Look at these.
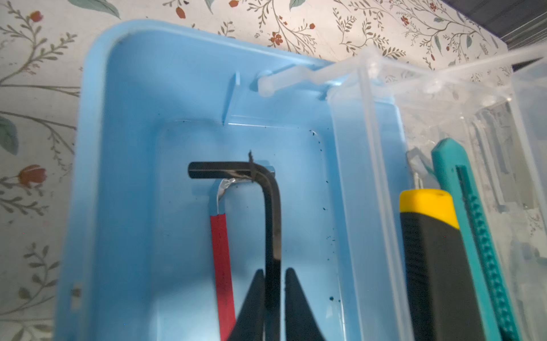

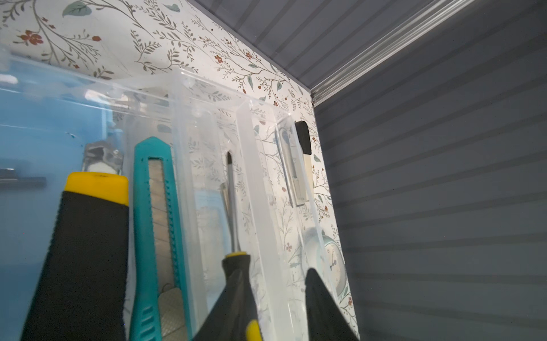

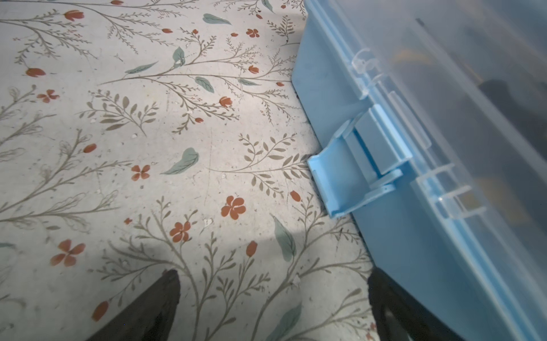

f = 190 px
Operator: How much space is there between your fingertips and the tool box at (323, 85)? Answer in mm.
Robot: 139 mm.
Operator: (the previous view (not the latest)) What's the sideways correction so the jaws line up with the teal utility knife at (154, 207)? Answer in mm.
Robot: Left 82 mm.
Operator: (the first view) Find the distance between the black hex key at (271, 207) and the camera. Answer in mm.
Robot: 91 mm.
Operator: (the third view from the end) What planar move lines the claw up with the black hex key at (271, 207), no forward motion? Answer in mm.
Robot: Left 0 mm; up 32 mm.
